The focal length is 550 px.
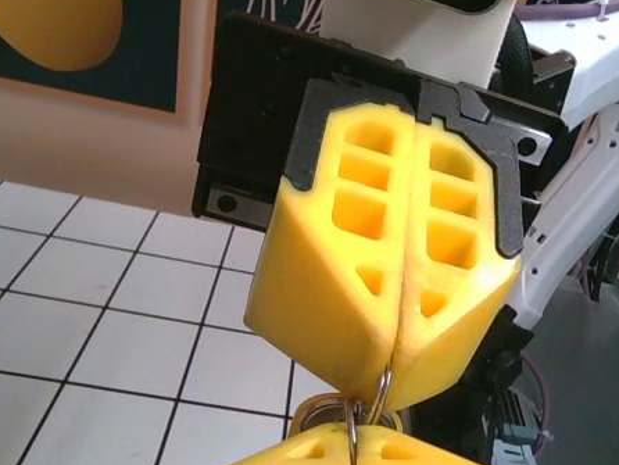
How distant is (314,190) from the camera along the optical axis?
102 millimetres

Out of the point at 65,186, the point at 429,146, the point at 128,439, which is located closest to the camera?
the point at 429,146

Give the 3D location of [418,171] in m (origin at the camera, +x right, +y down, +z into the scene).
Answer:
(0.023, -0.013, 0.114)

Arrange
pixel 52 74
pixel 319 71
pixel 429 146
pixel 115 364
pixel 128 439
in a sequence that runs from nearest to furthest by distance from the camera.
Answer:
pixel 429 146 < pixel 319 71 < pixel 128 439 < pixel 115 364 < pixel 52 74

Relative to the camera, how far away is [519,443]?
52.2cm

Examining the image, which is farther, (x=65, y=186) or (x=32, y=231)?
(x=65, y=186)

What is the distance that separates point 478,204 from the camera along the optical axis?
0.366 ft

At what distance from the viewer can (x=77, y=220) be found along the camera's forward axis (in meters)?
0.69

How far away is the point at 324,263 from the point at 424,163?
0.123ft

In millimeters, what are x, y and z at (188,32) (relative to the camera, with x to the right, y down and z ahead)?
(-147, -243, 682)

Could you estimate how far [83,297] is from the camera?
0.58 metres

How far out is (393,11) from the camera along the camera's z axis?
0.14m

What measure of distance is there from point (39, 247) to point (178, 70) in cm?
27.2

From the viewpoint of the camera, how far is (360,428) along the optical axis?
85 mm

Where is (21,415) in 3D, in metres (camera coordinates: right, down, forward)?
(-0.238, 0.151, 0.459)

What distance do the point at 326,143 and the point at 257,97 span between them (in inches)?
1.69

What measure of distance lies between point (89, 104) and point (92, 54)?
66 millimetres

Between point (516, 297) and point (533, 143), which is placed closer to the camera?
point (533, 143)

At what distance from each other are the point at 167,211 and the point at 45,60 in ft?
0.80

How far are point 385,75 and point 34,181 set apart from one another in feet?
2.53

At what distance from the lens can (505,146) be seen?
4.94 inches

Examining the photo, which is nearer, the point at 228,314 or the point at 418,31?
the point at 418,31

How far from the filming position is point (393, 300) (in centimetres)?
9.0
